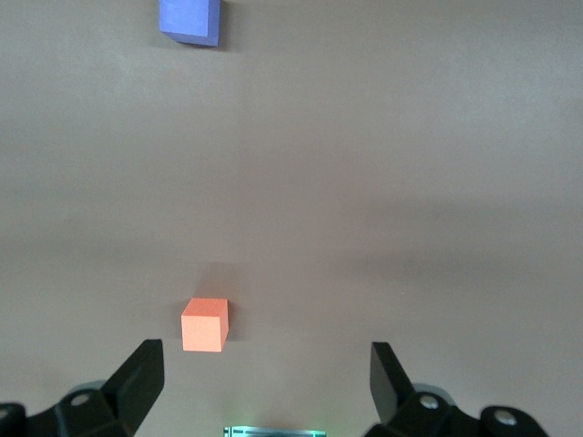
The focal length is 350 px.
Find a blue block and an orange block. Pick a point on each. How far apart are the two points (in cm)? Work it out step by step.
Blue block: at (189, 22), depth ≈ 42.6 cm
Orange block: at (205, 316), depth ≈ 54.0 cm
Gap in the image plane ≈ 38.9 cm
Depth gap = 54.0 − 42.6 = 11.4 cm
Total distance = √(gap in the image plane² + depth gap²) = √(38.9² + 11.4²) = 40.5 cm
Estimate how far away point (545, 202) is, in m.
0.543
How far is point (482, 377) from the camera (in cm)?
63.1
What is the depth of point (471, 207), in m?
0.546
